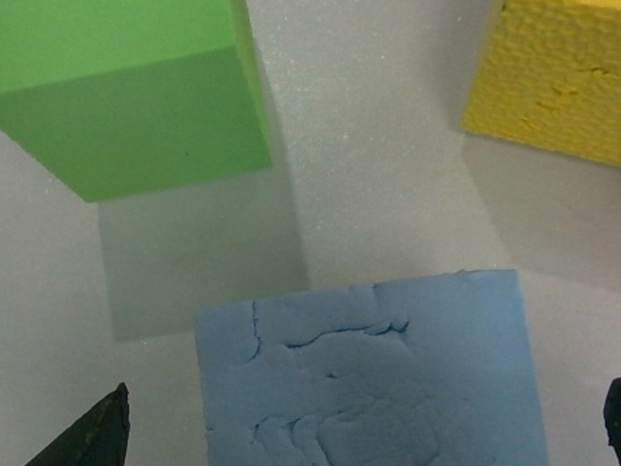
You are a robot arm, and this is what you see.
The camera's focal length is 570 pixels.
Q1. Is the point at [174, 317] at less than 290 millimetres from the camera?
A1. Yep

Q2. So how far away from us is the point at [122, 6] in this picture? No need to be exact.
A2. I'd say 132 millimetres.

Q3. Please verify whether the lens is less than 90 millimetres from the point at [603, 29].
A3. Nope

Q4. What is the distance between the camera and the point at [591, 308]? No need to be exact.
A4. Close to 169 millimetres.

